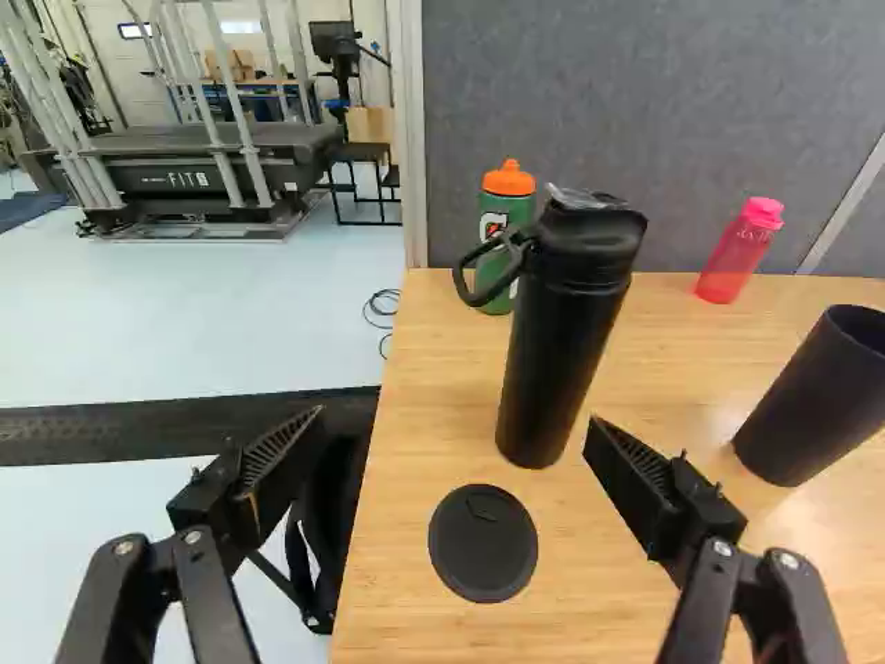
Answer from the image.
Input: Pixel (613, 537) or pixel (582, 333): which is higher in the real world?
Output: Pixel (582, 333)
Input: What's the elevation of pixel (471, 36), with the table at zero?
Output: 340 millimeters
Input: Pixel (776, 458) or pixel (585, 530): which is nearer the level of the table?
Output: Pixel (585, 530)
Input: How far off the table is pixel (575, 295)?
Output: 201 millimeters
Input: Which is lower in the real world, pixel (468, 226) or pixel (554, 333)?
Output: Pixel (468, 226)
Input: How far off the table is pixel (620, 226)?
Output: 238 millimeters
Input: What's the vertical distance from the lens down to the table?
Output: 305 millimeters
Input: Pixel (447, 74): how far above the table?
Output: 295 millimeters
